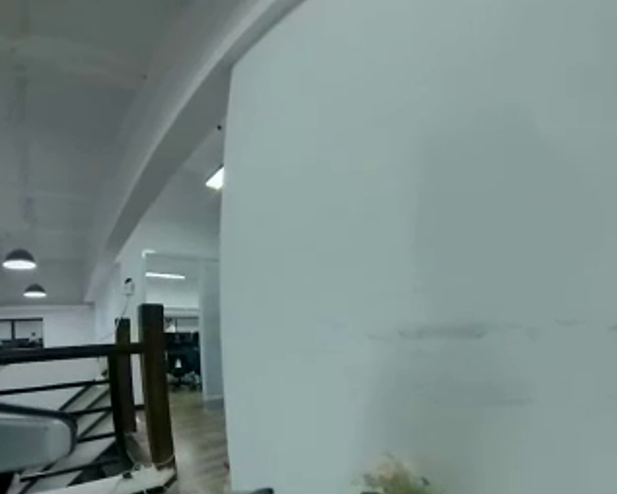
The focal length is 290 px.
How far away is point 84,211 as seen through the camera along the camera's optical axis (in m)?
5.074

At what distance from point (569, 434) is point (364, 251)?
0.443 metres

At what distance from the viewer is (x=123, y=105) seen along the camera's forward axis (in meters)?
3.282

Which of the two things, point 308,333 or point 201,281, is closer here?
point 308,333

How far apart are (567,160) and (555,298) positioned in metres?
0.194

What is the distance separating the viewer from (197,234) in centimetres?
474.1

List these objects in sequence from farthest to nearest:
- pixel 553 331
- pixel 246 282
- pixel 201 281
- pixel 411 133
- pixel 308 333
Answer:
pixel 201 281, pixel 246 282, pixel 308 333, pixel 411 133, pixel 553 331

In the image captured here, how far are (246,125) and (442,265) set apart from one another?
0.849 meters

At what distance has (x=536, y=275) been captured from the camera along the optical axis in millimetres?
336

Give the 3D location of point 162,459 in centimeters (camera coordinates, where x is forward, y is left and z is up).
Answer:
(174.9, 120.9, -158.5)

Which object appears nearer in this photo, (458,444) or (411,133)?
(458,444)

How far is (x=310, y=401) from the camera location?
0.572m

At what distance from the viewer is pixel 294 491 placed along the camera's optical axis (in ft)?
1.755

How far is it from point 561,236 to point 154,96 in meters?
2.605

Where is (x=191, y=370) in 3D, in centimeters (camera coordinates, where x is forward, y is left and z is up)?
(531.0, 241.6, -236.6)

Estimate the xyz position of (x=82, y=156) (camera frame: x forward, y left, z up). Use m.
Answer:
(3.888, 3.222, 1.525)

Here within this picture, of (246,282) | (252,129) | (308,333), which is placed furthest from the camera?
(252,129)

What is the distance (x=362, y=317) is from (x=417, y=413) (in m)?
0.199

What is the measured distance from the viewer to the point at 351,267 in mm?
573

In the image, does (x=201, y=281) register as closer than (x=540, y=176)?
No

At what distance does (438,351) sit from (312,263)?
1.112ft

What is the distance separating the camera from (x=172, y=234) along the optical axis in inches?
179.38

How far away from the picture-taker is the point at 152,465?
1790mm
